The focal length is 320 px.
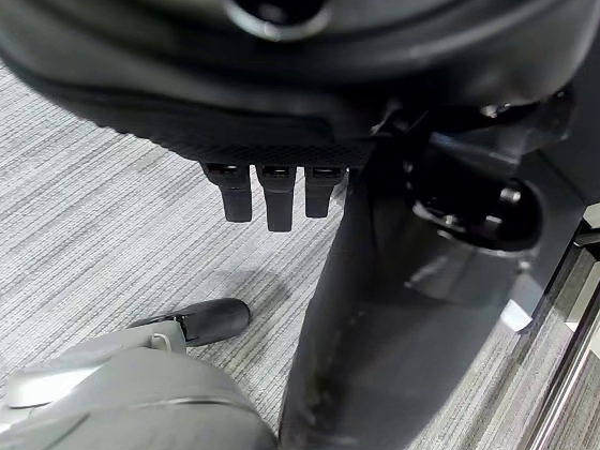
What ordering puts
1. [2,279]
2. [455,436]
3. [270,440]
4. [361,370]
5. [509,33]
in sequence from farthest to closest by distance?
1. [455,436]
2. [2,279]
3. [270,440]
4. [361,370]
5. [509,33]

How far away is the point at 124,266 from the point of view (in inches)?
20.89

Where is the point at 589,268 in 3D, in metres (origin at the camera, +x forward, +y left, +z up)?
(0.714, -0.668, -0.100)

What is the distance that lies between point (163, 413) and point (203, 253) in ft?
1.404

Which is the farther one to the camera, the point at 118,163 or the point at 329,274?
the point at 118,163

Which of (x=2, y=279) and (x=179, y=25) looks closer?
(x=179, y=25)

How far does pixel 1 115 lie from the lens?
1.803 feet

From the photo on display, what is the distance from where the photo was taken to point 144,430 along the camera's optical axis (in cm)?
14.2

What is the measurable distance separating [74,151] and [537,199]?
65.9cm

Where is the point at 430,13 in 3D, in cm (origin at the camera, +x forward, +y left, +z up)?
(4.4, -1.8, 2.9)

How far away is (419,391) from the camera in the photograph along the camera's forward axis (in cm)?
7.0

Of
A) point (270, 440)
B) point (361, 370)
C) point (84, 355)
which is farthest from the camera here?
point (84, 355)

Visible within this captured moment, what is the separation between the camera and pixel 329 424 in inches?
3.33

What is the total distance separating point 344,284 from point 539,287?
2.020ft

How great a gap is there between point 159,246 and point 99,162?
17.5 centimetres

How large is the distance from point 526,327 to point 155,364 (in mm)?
562

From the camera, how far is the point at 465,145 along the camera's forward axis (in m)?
0.059

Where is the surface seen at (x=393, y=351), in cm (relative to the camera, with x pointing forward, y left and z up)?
(6.8, -2.0, -2.7)

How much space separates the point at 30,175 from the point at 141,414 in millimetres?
549

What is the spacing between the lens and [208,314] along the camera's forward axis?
1.701ft

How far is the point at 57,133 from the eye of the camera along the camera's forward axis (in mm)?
560

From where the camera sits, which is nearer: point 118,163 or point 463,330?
point 463,330

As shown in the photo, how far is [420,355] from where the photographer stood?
66mm
